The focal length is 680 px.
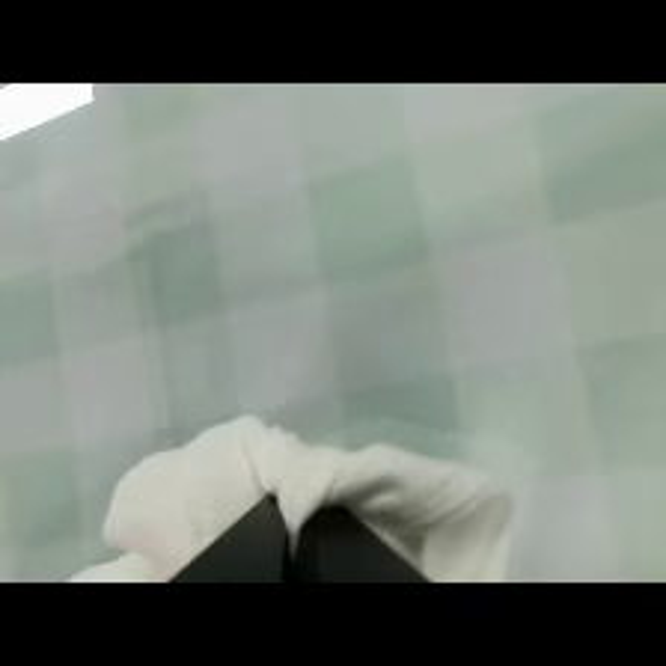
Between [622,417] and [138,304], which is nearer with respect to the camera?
[622,417]

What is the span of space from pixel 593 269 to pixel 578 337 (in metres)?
0.021

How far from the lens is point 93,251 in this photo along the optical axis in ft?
0.914

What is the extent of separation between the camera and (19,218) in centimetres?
29.4

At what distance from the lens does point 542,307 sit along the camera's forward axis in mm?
214

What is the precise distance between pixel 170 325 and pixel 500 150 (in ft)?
0.439

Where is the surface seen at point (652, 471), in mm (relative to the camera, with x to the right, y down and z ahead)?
(106, 29, 199)

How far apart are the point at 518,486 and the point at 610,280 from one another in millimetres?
68

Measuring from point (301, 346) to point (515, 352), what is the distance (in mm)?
73

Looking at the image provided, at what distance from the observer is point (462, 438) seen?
22.0cm

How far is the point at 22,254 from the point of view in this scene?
29.1 centimetres

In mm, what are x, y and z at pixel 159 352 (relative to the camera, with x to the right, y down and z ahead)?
(-51, -7, 265)

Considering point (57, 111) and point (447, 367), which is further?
point (57, 111)

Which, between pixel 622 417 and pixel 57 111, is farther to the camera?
pixel 57 111

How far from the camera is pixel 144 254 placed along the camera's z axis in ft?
0.887

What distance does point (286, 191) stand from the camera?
25.0cm

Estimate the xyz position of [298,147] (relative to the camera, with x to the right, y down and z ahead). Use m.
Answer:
(0.004, -0.082, 0.251)

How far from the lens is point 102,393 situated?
27.3 centimetres

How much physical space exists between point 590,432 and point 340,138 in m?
0.131

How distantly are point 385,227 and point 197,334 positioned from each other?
3.17 inches

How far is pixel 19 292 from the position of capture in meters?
0.290
